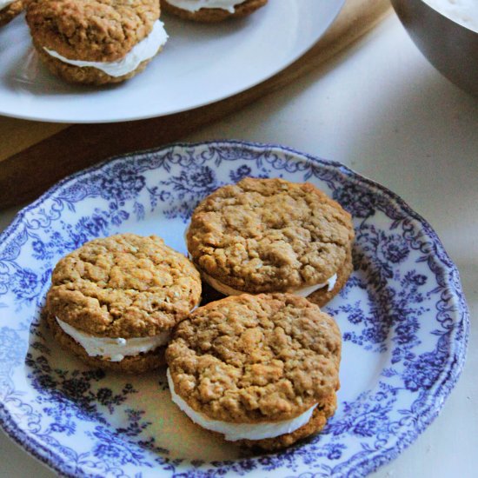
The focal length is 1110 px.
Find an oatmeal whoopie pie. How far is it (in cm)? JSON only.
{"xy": [256, 368], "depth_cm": 47.5}
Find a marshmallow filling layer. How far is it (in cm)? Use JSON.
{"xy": [241, 428], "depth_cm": 47.0}
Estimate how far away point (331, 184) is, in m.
0.590
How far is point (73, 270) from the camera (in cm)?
51.5
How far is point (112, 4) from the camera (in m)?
0.610
